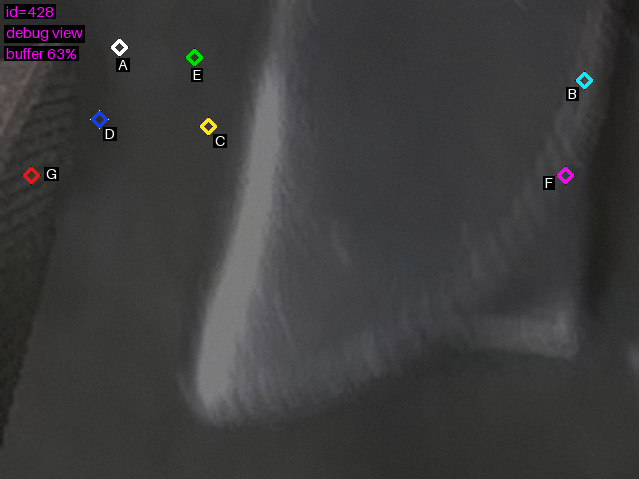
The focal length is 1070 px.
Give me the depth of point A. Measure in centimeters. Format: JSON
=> {"estimate_cm": 20.1}
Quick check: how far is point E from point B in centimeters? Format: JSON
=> {"estimate_cm": 7.1}
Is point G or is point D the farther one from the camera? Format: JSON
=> {"estimate": "point D"}
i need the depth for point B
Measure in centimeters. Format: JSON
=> {"estimate_cm": 18.0}
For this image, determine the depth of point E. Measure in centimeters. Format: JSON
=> {"estimate_cm": 19.8}
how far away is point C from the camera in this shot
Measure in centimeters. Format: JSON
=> {"estimate_cm": 20.2}
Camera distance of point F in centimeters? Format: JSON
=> {"estimate_cm": 18.7}
